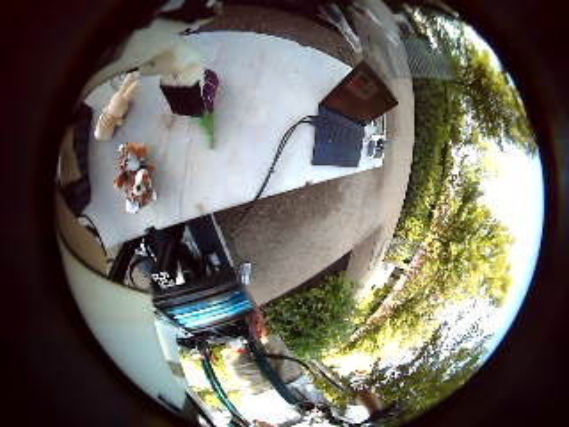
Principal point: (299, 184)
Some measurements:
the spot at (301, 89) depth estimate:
0.41 meters.
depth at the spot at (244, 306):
0.27 meters.
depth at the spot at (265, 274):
1.22 meters.
